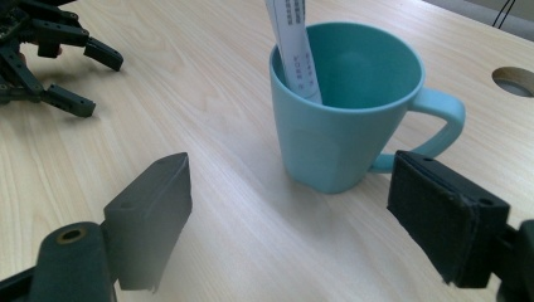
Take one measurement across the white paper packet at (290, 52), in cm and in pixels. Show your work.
Real size ~ 1.6 cm
Endpoints: (280, 54), (310, 49)
Size in pixels = sqrt((310 - 280)**2 + (54 - 49)**2) = 30 px
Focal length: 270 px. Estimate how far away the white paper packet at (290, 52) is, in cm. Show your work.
Depth = focal length * real size / size in pixels = 270 * 1.6 / 30 = 14.4 cm
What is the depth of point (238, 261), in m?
0.191
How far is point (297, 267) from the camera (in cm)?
18.7
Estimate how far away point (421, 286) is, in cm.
17.6
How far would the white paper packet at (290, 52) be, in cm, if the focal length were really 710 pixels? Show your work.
Depth = focal length * real size / size in pixels = 710 * 1.6 / 30 = 37.9 cm
